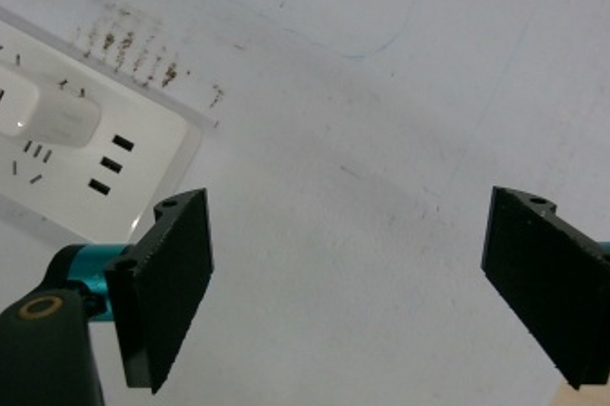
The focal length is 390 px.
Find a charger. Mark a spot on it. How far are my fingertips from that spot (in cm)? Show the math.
Where the fingertips would meet: pixel (337, 212), depth ≈ 11.2 cm
Charger: pixel (20, 109), depth ≈ 16.9 cm
Forward = object depth - fingertip depth = 16.9 - 11.2 = 5.7 cm
Right of the fingertips ≈ -13.3 cm
Down from the fingertips ≈ -4.1 cm
Total distance = √(forward² + right² + down²) = √(5.7² + (-13.3)² + (-4.1)²) = 15.0 cm
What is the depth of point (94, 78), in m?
0.22
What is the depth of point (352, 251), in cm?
24.5
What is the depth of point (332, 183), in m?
0.25
